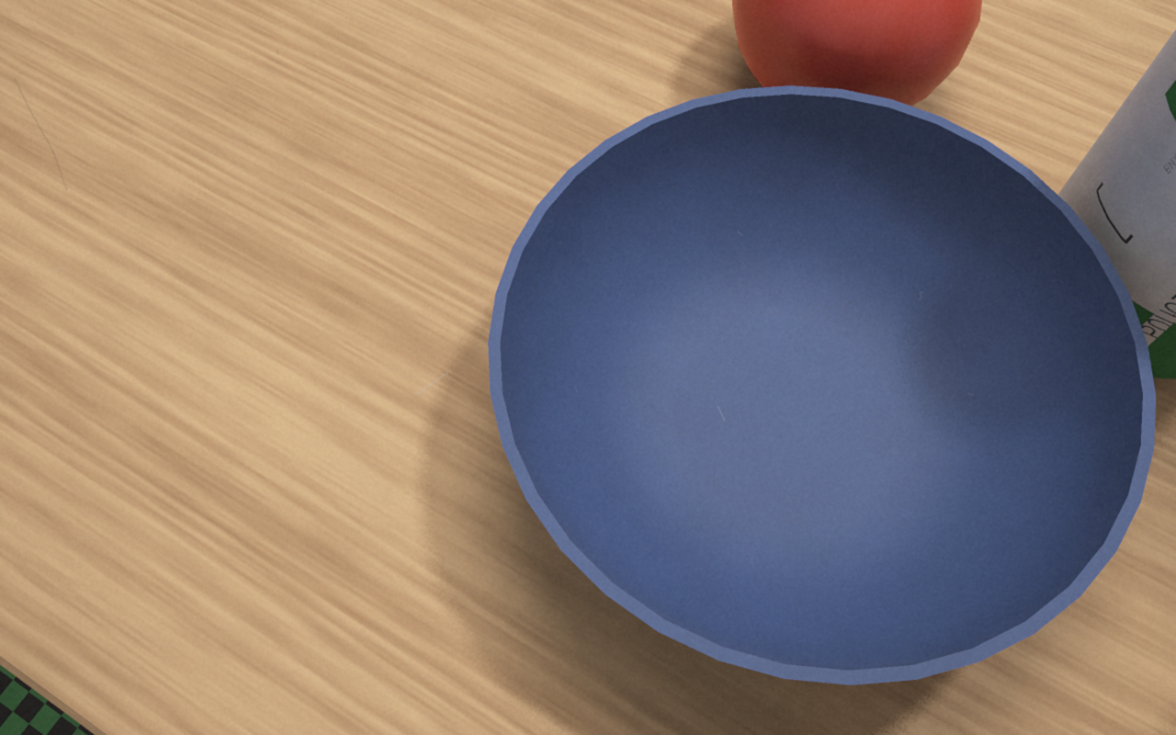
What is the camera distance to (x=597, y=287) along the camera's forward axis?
0.936 ft

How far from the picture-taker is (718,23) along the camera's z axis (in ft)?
1.163

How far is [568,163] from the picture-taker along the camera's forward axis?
1.079 feet

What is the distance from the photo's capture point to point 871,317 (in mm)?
297

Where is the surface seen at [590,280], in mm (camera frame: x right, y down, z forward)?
(1, -25, 283)

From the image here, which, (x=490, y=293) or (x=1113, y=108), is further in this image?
(x=1113, y=108)

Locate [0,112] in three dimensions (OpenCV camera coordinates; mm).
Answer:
(-203, -88, 341)

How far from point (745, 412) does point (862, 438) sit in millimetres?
34

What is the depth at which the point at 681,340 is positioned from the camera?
11.61 inches

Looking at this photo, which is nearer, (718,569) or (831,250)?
(718,569)

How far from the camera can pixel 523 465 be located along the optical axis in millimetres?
230

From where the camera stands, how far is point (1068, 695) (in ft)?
0.837

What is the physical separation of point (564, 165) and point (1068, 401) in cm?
16.9

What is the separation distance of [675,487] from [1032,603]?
94 mm

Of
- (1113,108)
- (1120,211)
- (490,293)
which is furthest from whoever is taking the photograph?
(1113,108)

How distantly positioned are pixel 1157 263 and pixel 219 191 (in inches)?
10.95

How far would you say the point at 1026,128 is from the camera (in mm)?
333

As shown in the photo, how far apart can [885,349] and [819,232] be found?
0.040m

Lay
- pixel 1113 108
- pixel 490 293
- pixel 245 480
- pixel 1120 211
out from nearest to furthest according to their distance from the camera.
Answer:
pixel 1120 211 → pixel 245 480 → pixel 490 293 → pixel 1113 108

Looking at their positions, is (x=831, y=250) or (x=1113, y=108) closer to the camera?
(x=831, y=250)

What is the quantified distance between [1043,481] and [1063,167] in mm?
126

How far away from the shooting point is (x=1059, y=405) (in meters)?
0.260

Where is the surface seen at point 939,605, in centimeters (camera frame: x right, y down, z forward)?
(8.6, 5.8, 24.2)
